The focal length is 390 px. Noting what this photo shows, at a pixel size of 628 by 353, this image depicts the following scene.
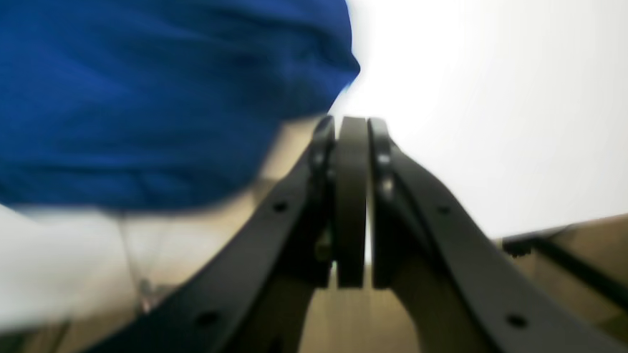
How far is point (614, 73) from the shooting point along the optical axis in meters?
0.252

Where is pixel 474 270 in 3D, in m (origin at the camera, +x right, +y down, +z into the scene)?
(0.027, 0.016, 0.063)

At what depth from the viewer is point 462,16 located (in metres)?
0.228

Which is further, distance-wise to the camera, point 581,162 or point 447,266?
point 581,162

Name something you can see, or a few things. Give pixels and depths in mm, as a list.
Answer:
- cloth (116, 64): 206 mm

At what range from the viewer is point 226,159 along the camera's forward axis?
0.731 feet

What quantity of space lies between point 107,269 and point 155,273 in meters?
0.025

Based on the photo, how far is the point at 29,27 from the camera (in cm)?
19.7

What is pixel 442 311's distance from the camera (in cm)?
6.7

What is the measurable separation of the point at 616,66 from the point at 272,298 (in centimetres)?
30.1

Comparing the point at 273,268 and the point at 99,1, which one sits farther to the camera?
the point at 99,1

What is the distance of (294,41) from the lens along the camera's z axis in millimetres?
210

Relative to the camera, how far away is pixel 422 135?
9.54 inches

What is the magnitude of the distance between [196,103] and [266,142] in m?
0.041

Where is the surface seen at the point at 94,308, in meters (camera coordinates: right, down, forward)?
(-0.123, 0.075, 0.238)

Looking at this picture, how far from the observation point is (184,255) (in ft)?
0.783

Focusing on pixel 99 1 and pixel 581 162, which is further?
pixel 581 162

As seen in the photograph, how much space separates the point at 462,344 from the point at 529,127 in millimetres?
236
